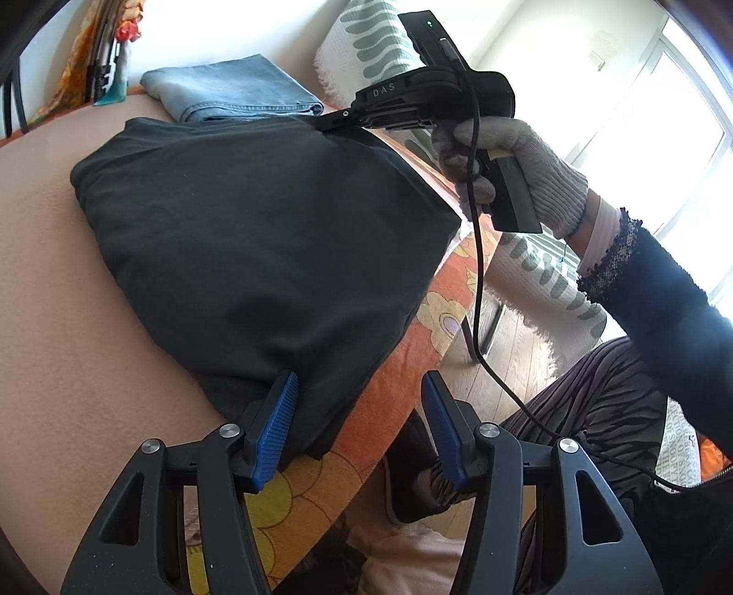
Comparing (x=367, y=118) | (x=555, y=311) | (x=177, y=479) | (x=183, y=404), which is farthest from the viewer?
(x=555, y=311)

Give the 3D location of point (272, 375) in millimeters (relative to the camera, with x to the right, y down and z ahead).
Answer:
(-38, 31, 114)

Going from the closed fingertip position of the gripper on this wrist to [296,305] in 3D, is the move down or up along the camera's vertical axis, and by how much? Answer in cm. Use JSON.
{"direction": "up", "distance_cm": 3.4}

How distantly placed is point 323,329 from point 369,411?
55mm

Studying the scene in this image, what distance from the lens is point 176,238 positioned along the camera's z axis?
0.12m

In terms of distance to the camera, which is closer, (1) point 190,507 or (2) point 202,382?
(1) point 190,507

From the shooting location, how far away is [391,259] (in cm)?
17.1

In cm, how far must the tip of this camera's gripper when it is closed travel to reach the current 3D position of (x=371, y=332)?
2.3

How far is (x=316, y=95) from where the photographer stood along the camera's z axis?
1.831 ft

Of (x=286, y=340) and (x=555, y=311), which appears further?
(x=555, y=311)

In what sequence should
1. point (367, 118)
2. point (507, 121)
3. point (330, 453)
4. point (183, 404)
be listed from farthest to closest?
point (367, 118) > point (507, 121) > point (330, 453) > point (183, 404)

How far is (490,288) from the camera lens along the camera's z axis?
1.931 feet

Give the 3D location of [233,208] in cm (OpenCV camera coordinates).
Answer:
(-7.5, -5.6, 14.7)

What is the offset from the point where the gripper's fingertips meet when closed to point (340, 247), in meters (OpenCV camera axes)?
(-0.012, -0.068, 0.032)

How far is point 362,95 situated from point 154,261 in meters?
0.20

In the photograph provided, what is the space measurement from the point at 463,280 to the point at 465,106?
6.81 inches

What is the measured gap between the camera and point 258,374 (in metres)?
0.11

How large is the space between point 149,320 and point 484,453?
15.0 cm

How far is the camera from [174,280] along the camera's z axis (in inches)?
4.44

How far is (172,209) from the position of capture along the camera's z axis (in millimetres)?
131

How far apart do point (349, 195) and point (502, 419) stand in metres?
0.83

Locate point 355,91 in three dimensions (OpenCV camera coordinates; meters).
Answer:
(-0.013, -0.508, 0.535)

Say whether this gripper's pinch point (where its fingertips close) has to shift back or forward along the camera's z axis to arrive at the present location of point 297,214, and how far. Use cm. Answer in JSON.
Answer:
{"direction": "forward", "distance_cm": 3.2}

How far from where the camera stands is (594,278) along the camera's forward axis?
18.6cm

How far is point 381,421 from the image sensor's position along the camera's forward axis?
14.7cm

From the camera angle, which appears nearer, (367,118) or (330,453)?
(330,453)

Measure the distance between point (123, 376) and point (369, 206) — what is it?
18.0 cm
